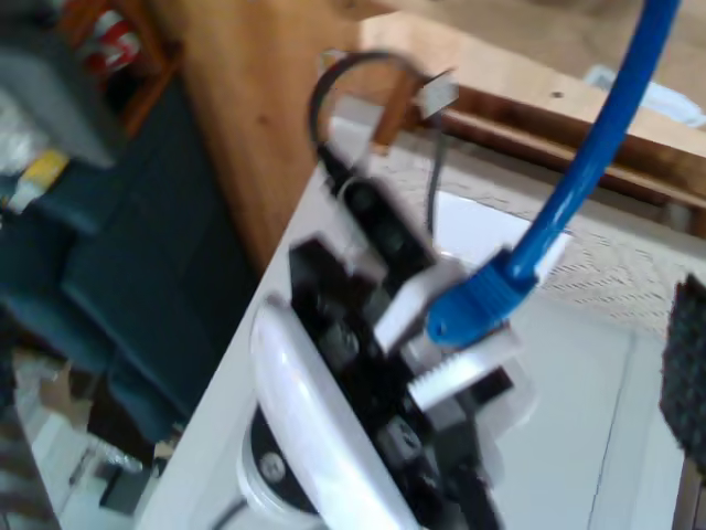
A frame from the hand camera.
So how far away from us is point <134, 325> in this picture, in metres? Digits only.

2.485

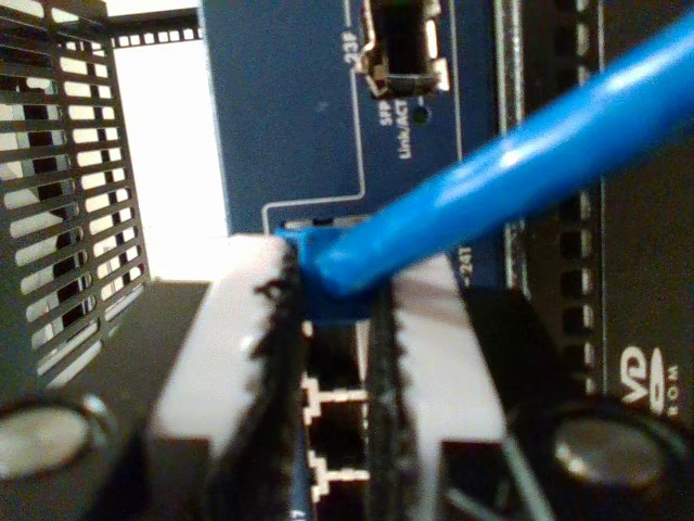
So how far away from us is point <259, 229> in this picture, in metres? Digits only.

0.105

